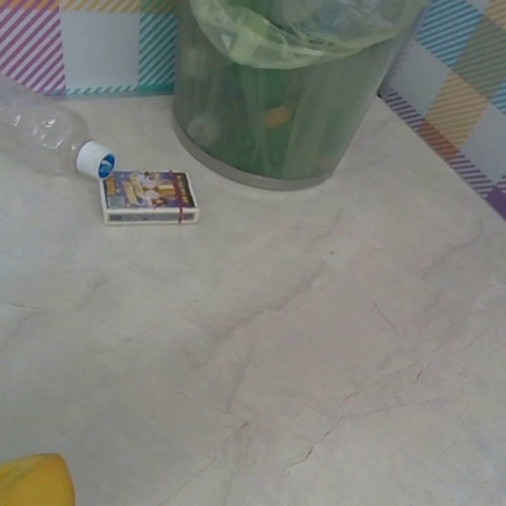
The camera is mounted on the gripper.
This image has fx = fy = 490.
I need to line up with the white cap at column 93, row 161. How far sideways? Use centimetres. -> 19.7 centimetres to the left
Give me the in-plane correction for aiming the gripper at the bin at column 280, row 77. Use centimetres. -> 2.7 centimetres to the left, 6.0 centimetres up
What depth does the camera see the white cap at column 93, row 161 at? Use centimetres. -> about 43.7 centimetres
quick check: the small printed box at column 135, row 196 left or right of the tool tip -> left
